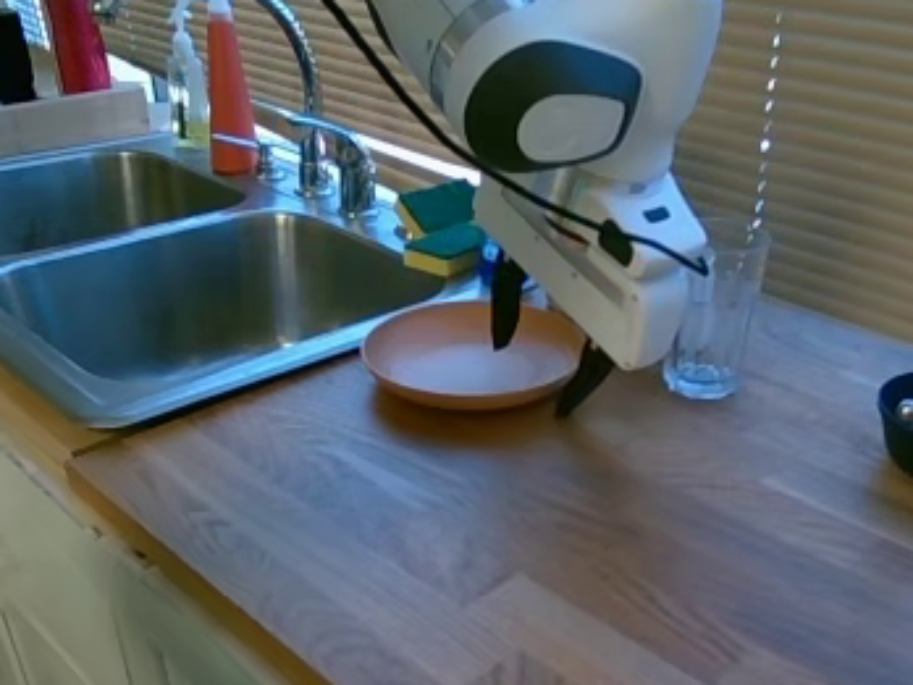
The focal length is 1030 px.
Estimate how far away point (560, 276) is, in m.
0.75
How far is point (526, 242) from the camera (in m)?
0.76
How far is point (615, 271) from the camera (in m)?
0.69
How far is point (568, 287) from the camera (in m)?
0.74
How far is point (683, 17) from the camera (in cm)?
58.2
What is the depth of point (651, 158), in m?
0.65
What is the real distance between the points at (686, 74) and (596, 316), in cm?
17.8
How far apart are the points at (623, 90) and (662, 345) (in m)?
0.19
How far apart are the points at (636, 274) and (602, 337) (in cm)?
7.7
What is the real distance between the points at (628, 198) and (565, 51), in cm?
12.9
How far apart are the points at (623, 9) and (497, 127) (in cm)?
9.6
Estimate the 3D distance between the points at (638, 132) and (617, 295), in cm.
11.6
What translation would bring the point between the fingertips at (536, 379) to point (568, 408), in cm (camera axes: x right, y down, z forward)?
2.4, 2.6, -4.0
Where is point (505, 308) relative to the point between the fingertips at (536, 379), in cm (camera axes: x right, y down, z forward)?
-2.5, -5.5, -1.8
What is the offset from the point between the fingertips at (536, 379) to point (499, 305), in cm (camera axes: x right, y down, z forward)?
-3.0, -5.8, -1.3
